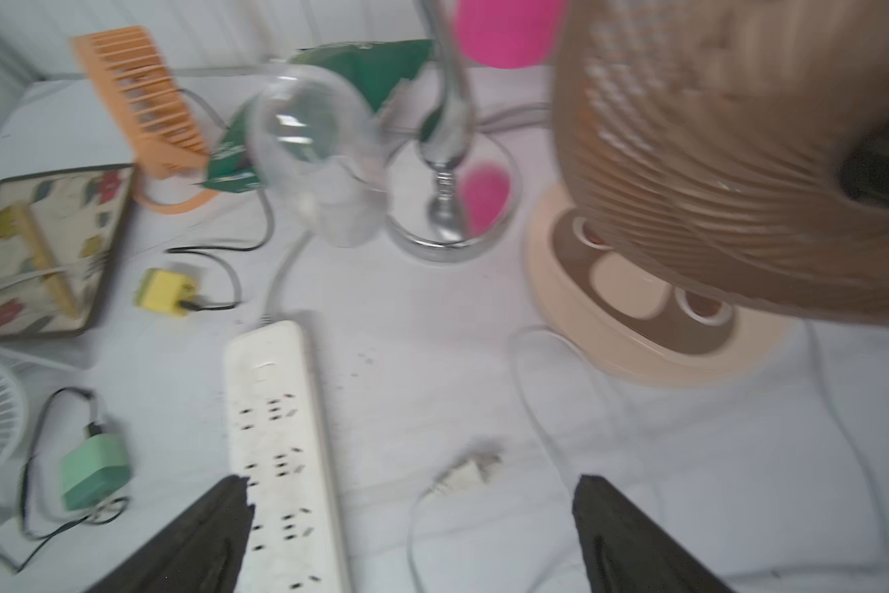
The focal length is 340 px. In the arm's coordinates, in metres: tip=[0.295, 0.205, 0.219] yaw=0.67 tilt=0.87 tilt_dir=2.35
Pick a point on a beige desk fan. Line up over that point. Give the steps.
Beige desk fan: pixel (727, 182)
Spot straight below the gripper: (450, 467)
Gap right in the image: about 0.127 m
Gap up in the image: about 0.109 m
Image right, in the arm's axes = (cos(yaw), sin(yaw)) = (cos(0.67), sin(0.67)) = (0.784, 0.621)
Image up, in the arm's axes = (-sin(yaw), cos(yaw)) = (-0.621, 0.784)
Move = gap right * image right + gap up * image up = 0.127 * (0.784, 0.621) + 0.109 * (-0.621, 0.784) = (0.032, 0.164) m
Target = tip + move = (0.295, 0.205) + (0.032, 0.164) = (0.327, 0.369) m
Length of the move = sqrt(0.032^2 + 0.164^2) = 0.167 m
Lined up before the move (within 0.02 m)? 0.167 >= 0.02, so no
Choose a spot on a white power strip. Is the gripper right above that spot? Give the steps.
White power strip: pixel (280, 443)
Spot straight below the gripper: (450, 467)
Gap right in the image: about -0.141 m
Gap up in the image: about 0.016 m
Image right, in the arm's axes = (cos(yaw), sin(yaw)) = (cos(0.67), sin(0.67)) = (0.784, 0.621)
Image up, in the arm's axes = (-sin(yaw), cos(yaw)) = (-0.621, 0.784)
Move = gap right * image right + gap up * image up = -0.141 * (0.784, 0.621) + 0.016 * (-0.621, 0.784) = (-0.120, -0.075) m
Target = tip + move = (0.295, 0.205) + (-0.120, -0.075) = (0.175, 0.130) m
Length of the move = sqrt((-0.120)^2 + (-0.075)^2) = 0.142 m
Lined up (within 0.02 m)? 0.142 >= 0.02, so no
